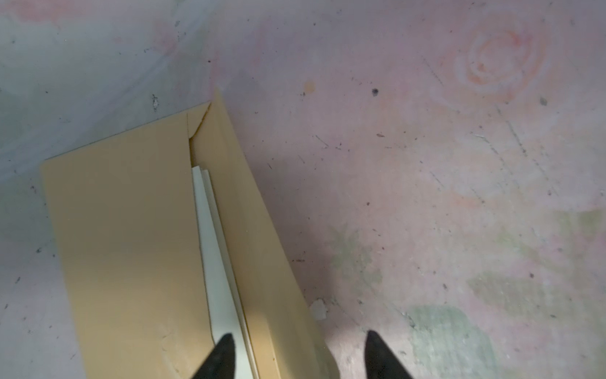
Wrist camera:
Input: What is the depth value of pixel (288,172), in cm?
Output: 12.8 cm from the camera.
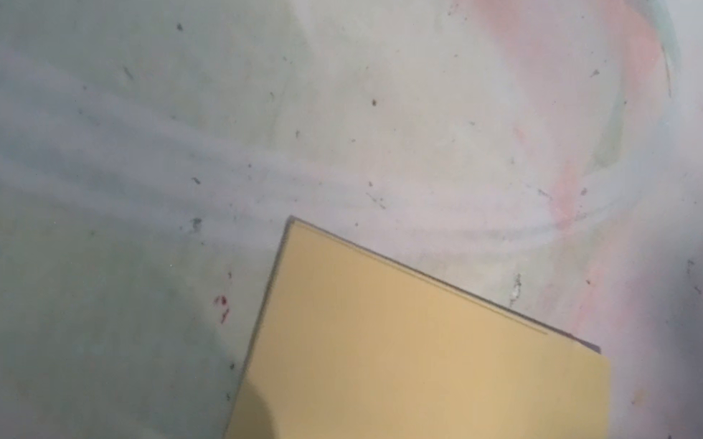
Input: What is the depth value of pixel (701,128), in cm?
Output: 21.6 cm from the camera.
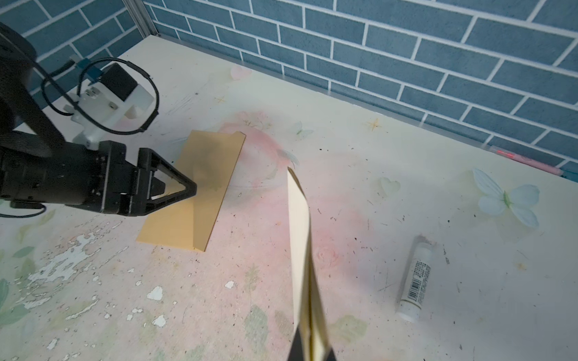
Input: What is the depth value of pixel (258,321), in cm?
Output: 29.4 cm from the camera.
